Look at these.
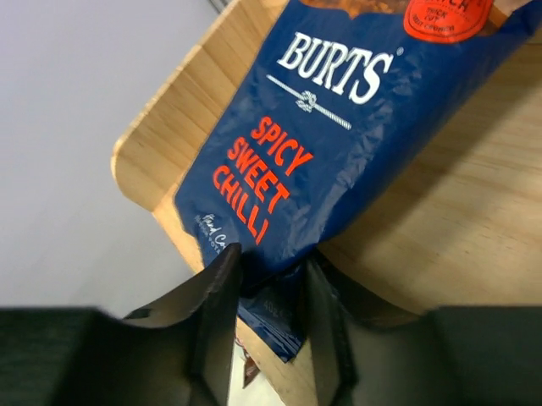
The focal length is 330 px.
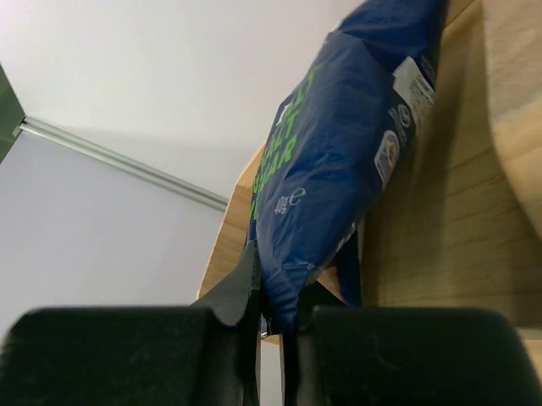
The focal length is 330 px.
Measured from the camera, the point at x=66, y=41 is 51.7 cm away.
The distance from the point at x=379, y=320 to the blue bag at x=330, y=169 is 7.3 cm.
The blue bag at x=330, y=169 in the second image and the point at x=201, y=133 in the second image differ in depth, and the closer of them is the blue bag at x=330, y=169 in the second image.
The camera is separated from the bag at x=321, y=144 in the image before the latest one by 12.0 cm.
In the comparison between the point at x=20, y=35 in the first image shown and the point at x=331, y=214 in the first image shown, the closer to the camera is the point at x=331, y=214 in the first image shown.
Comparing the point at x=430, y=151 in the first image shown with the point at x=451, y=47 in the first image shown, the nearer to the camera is the point at x=451, y=47 in the first image shown.
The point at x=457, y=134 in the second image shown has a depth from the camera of 16.7 cm.
